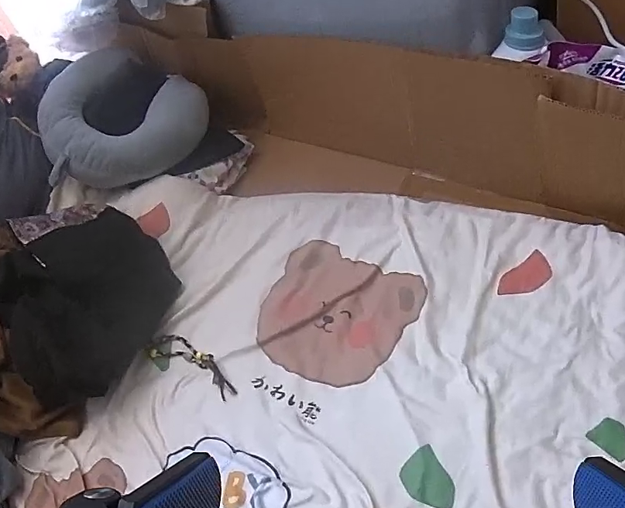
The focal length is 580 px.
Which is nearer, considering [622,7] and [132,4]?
[622,7]

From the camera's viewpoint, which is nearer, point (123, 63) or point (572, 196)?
point (572, 196)

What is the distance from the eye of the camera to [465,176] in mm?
858

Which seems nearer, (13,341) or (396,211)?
(13,341)

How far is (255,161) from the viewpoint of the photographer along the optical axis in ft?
3.40

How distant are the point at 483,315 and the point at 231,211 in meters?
0.44

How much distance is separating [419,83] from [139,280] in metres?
0.48

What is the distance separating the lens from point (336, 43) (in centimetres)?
81.9

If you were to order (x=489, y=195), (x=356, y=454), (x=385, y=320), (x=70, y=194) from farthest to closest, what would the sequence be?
(x=70, y=194) > (x=489, y=195) > (x=385, y=320) > (x=356, y=454)

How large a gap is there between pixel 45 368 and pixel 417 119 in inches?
24.72

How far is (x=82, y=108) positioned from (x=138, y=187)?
180 mm

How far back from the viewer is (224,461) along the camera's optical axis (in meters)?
0.67

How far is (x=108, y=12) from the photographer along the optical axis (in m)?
0.90

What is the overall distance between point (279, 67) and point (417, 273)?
0.42 meters

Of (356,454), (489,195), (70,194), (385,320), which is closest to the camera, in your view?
(356,454)

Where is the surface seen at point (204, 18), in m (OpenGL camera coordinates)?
(-0.192, 0.396, -0.905)

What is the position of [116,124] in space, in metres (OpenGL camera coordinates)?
(-0.340, 0.227, -0.937)

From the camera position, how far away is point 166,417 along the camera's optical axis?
729 mm

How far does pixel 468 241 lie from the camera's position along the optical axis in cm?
77.4

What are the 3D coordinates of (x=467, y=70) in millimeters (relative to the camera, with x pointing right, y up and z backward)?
(195, 247, -716)

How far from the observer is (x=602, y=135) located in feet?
2.03

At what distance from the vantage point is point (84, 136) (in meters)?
0.89

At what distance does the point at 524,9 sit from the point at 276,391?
62.1 centimetres
